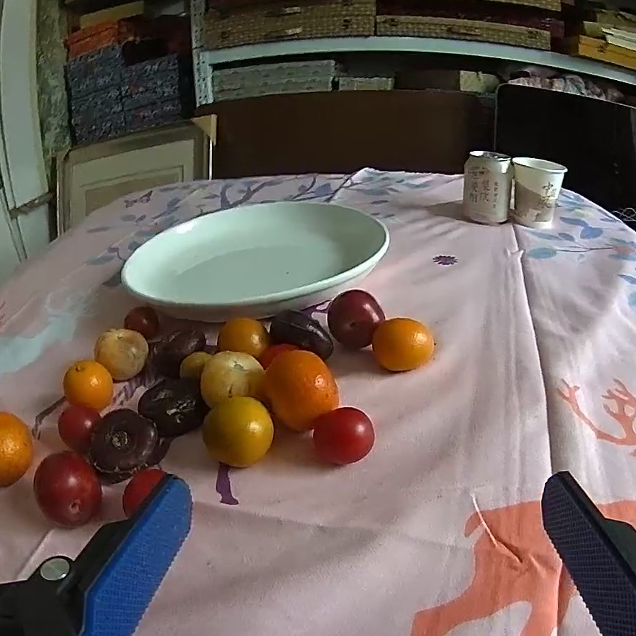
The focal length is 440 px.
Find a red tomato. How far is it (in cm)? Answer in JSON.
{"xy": [343, 432], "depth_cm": 21.7}
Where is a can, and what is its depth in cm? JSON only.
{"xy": [485, 170], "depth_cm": 49.9}
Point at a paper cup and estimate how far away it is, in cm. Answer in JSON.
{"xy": [536, 176], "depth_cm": 48.6}
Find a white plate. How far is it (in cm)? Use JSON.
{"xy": [260, 259], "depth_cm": 42.8}
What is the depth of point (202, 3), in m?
0.96
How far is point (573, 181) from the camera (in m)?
1.11
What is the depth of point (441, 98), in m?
1.12
